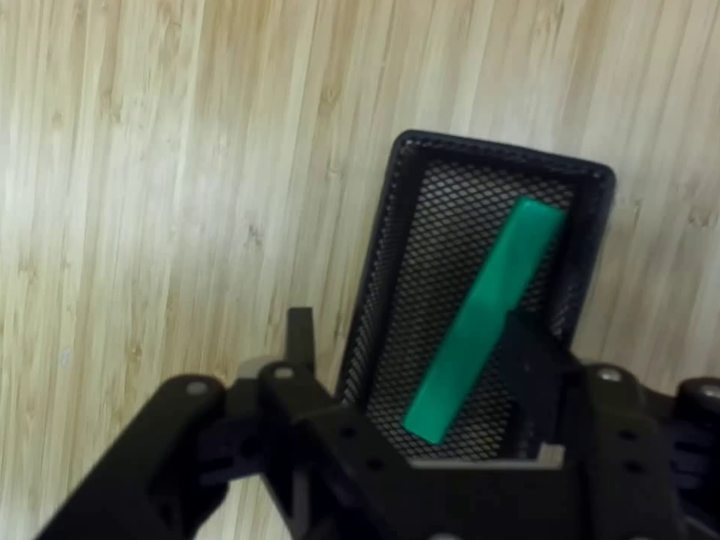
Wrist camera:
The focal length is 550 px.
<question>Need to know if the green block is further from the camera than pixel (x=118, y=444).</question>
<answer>yes</answer>
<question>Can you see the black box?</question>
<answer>yes</answer>
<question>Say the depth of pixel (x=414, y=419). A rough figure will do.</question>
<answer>Depth: 8 in.</answer>
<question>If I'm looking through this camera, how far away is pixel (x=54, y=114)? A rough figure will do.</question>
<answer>Close to 10 in.</answer>
